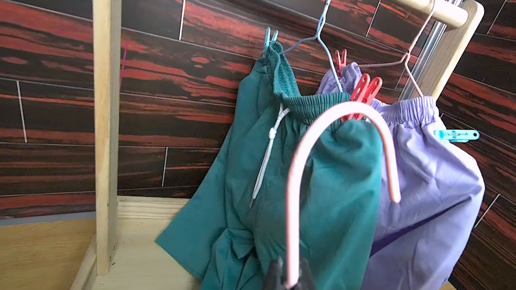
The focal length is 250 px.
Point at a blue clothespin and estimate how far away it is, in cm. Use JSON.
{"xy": [456, 135], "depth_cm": 34.2}
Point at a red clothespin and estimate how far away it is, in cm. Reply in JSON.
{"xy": [364, 94], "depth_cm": 25.7}
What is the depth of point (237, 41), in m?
0.508
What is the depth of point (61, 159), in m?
0.467
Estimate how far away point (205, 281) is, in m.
0.416
